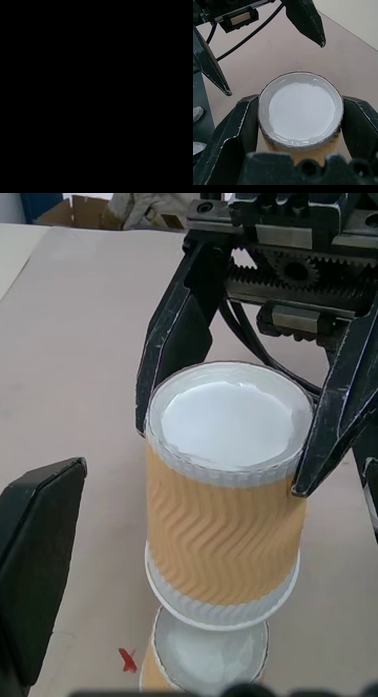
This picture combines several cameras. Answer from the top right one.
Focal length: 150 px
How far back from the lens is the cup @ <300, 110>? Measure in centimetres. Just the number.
9.0
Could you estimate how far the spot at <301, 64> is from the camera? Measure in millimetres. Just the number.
354
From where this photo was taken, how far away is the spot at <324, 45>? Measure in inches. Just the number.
4.7
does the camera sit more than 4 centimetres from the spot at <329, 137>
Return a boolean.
true
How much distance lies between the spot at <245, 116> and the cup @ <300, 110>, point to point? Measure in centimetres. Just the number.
3.4
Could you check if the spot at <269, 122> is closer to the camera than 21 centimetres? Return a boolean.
true
